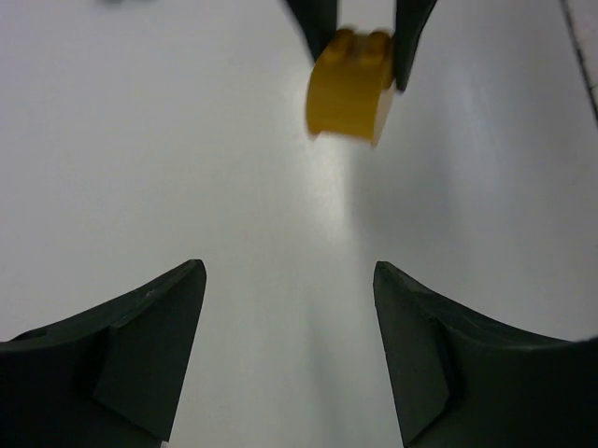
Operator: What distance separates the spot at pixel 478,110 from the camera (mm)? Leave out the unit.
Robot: 331
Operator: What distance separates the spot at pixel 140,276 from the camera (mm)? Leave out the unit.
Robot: 372
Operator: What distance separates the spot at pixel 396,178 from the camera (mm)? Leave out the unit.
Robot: 338
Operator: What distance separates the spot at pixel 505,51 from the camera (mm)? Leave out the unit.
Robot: 331
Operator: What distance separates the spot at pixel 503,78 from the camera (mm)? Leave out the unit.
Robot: 329
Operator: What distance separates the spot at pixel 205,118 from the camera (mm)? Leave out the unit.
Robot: 375
